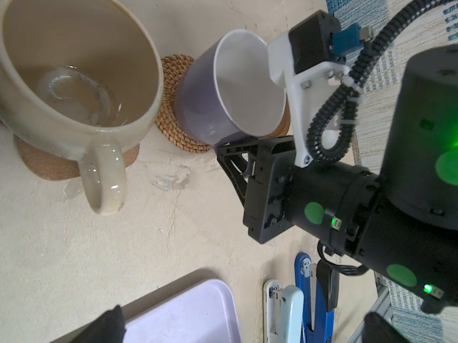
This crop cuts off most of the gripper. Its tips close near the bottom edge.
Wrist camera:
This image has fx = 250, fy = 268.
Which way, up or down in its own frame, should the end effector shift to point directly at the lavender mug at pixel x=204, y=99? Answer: Move the gripper up.
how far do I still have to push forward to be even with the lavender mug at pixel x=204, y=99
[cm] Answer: 17.0 cm.
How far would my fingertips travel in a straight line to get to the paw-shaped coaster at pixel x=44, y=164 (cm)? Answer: Estimated at 19.9 cm.
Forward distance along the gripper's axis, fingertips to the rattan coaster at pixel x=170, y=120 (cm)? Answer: Still 21.3 cm.
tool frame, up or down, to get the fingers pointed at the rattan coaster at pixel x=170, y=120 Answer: Go up.
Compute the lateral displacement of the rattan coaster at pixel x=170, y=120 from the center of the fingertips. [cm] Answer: That's 7.5 cm to the left.
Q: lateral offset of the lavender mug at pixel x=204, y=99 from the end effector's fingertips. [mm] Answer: Best guess: 31 mm to the left.
